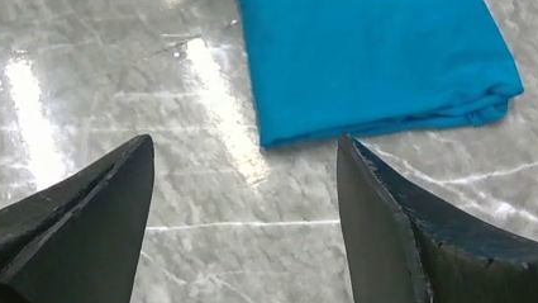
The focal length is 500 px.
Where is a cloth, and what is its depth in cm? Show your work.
Location: (372, 36)
Edge pixels: (244, 31), (485, 4)
Size in the image = √((485 - 244)² + (31 - 4)²) = 243 px
Real size ≈ 21.0 cm
Depth = focal length × real size / size in the image = 500 × 21.0 / 243 = 43.2 cm
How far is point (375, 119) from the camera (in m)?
0.38
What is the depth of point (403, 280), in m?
0.08
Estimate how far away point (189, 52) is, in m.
0.42
